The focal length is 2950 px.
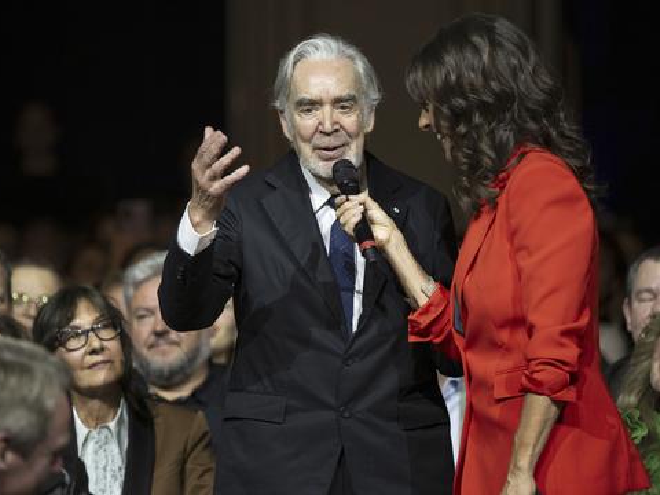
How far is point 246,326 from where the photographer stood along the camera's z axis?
672cm

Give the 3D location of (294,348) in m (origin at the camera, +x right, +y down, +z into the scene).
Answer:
(-0.08, 0.23, 6.64)

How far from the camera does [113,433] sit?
8.52m

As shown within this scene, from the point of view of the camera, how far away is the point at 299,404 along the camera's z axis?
661 cm

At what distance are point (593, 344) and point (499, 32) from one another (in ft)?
2.25

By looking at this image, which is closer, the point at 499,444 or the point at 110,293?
the point at 499,444

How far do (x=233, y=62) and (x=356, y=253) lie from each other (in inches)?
231

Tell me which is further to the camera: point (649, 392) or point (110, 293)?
point (110, 293)

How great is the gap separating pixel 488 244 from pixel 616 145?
1145 centimetres

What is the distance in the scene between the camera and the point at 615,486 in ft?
19.7

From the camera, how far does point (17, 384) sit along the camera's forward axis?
16.6 feet

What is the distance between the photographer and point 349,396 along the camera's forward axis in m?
6.61

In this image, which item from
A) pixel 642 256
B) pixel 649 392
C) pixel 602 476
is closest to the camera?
pixel 602 476

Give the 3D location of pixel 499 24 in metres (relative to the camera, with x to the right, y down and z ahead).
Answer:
(0.36, -0.47, 6.19)

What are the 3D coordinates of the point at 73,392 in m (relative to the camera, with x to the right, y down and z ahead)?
(-0.75, 0.42, 8.60)

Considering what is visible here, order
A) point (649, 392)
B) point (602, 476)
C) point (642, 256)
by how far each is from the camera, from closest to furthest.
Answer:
point (602, 476)
point (649, 392)
point (642, 256)

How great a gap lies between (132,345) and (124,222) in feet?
19.3

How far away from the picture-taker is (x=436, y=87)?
6.14 m

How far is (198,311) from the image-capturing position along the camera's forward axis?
6531 mm

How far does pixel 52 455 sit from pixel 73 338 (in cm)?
347

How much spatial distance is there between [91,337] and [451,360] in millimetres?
2244

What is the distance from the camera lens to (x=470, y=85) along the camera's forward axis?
6068 millimetres
